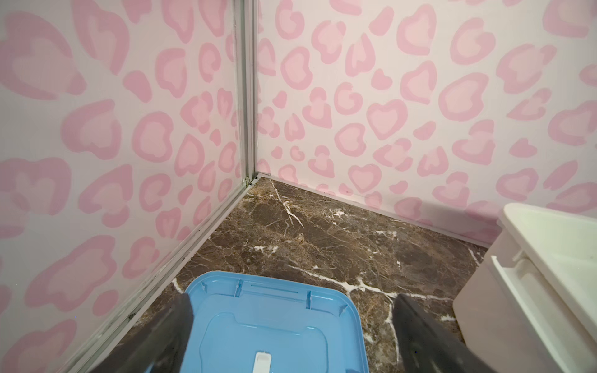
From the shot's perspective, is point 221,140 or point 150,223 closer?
point 150,223

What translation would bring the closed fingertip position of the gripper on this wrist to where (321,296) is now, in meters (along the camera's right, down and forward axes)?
(0.048, 0.104, 0.222)

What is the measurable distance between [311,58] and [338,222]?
315 mm

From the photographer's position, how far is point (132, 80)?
264mm

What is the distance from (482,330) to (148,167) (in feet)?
1.600

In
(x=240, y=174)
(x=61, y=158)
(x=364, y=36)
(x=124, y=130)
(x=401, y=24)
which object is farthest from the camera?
(x=240, y=174)

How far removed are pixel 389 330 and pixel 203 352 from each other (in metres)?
0.247

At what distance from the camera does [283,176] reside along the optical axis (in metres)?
0.573

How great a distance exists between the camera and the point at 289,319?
28.7cm

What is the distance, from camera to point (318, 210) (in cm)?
46.8

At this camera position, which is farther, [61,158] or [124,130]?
[124,130]

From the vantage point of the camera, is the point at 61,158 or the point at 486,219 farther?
the point at 486,219

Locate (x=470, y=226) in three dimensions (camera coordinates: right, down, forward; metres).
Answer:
(0.393, 0.081, 0.456)

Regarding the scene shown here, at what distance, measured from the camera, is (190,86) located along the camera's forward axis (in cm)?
34.8

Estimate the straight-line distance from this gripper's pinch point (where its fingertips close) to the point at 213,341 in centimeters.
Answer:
23.1

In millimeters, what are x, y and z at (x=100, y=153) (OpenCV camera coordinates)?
(-228, -37, 252)

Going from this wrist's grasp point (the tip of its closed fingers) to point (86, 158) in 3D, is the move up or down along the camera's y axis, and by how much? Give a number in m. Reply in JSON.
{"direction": "up", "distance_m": 0.081}

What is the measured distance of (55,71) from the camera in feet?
0.652

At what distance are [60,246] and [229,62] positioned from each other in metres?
0.373

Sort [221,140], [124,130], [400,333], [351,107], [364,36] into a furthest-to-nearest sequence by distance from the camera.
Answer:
[221,140]
[351,107]
[364,36]
[124,130]
[400,333]

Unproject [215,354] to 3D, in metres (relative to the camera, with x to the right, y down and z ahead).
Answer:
(-0.090, 0.188, 0.251)

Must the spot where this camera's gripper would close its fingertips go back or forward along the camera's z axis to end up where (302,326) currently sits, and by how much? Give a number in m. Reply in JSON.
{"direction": "forward", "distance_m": 0.188}

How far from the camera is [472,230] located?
0.459 m

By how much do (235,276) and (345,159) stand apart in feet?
1.076

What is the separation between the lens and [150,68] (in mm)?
280

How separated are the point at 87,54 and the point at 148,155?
0.413ft

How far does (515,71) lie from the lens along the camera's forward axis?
0.323m
